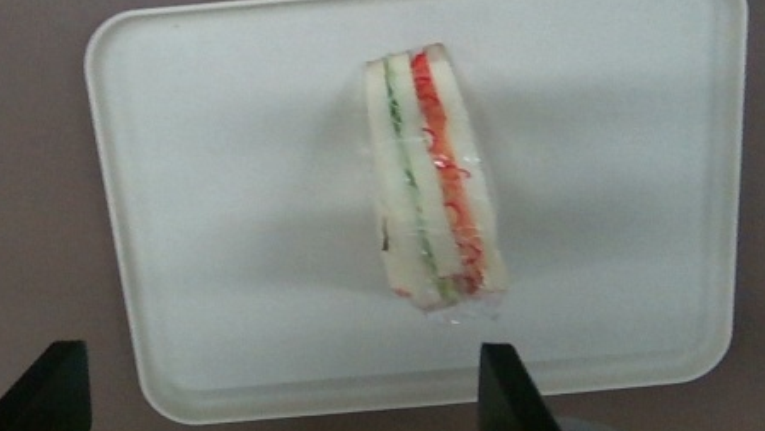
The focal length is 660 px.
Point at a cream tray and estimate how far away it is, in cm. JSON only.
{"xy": [232, 164], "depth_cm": 39.9}
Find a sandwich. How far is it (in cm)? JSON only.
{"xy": [433, 181], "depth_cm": 33.5}
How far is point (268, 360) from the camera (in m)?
0.43
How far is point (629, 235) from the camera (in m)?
0.41
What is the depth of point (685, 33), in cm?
38.2
